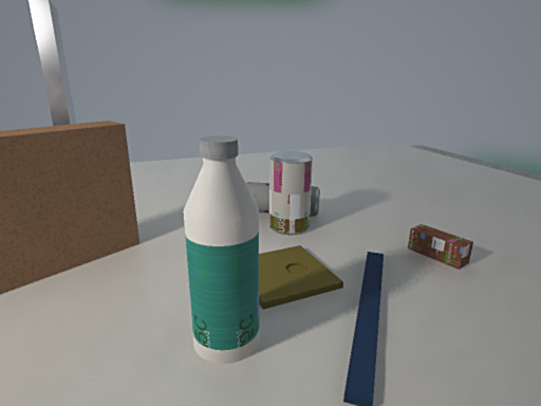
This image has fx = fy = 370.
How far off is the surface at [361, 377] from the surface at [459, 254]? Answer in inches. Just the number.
10
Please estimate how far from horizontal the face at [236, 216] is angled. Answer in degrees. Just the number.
66
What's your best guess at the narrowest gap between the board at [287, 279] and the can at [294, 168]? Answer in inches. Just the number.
2
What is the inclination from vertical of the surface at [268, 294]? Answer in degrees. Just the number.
89
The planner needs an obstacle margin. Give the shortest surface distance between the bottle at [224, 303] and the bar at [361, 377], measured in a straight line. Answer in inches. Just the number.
3
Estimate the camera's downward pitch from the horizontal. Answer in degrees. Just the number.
20
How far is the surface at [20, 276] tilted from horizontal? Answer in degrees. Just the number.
90
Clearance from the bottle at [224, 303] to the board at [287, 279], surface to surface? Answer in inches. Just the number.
1
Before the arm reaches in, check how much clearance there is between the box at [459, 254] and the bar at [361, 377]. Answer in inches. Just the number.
2
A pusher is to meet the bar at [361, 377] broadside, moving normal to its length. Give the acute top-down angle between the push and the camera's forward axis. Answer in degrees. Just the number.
72
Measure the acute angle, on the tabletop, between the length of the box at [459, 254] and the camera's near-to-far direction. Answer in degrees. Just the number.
38
